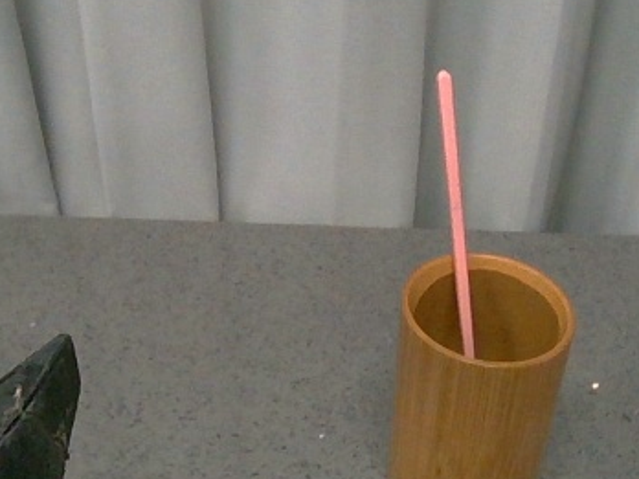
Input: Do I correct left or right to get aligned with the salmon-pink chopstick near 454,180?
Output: Pretty sure it's right.
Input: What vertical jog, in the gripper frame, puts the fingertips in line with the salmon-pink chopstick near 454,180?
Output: It's 11.0 cm down.
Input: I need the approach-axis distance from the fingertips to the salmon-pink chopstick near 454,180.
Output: 24.5 cm forward.
